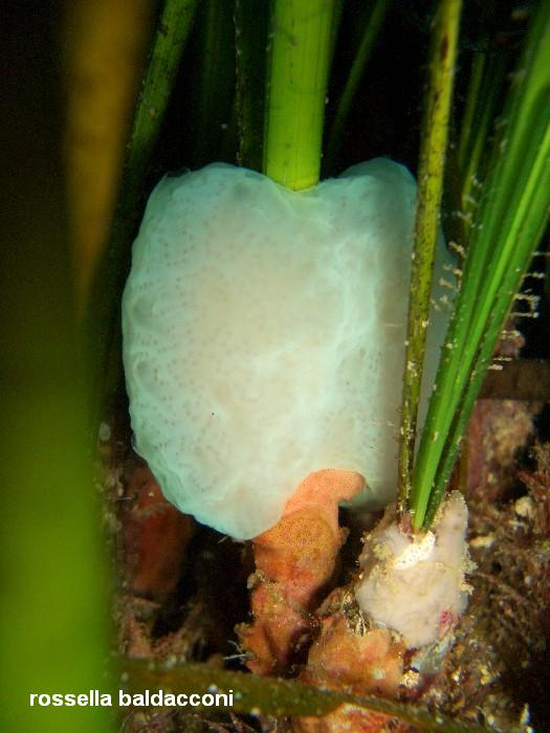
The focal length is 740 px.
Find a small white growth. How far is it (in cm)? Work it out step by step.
Pixel: (416, 575)
Endpoints: (393, 629), (456, 491)
Size in the image = √((456 − 393)² + (629 − 491)²) = 152 px
Real size ≈ 2.4 cm
Distance = focal length × real size / size in the image = 740 × 2.4 / 152 = 11.7 cm
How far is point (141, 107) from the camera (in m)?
0.122
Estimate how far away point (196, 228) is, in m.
0.116
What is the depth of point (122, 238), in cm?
12.7
